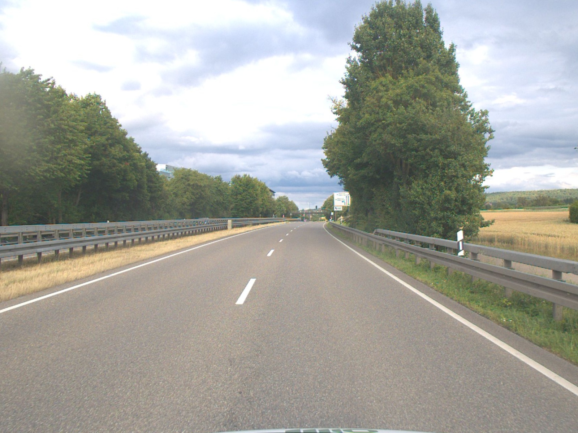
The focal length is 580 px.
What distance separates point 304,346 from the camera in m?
6.84

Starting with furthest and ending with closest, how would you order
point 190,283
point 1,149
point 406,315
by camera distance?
point 1,149 > point 190,283 > point 406,315

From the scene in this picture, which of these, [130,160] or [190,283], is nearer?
[190,283]

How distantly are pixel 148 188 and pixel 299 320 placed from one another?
6519 cm

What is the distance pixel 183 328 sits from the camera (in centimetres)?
786

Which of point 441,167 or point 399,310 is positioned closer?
point 399,310

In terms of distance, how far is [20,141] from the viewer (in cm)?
3724

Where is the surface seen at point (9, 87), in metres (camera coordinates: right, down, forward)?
(-19.22, -8.46, 40.50)

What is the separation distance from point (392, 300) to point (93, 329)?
207 inches

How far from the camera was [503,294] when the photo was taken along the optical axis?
10.6 m

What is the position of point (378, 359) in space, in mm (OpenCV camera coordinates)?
(958, 1455, 6229)

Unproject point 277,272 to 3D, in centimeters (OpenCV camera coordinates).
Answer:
(-30, 141, 1555)

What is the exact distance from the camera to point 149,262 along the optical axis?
1800 centimetres

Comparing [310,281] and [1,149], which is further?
[1,149]

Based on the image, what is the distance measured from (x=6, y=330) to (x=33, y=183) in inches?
1662

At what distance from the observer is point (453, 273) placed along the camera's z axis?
1442 centimetres

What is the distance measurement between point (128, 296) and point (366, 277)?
5.96m

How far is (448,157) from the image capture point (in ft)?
85.6

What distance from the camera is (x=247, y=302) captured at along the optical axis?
10.3 m

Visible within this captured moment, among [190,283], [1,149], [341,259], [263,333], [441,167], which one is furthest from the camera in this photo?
[1,149]

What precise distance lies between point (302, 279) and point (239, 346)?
22.9 ft

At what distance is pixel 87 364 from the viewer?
6.00 metres

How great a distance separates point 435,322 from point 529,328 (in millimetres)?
1278
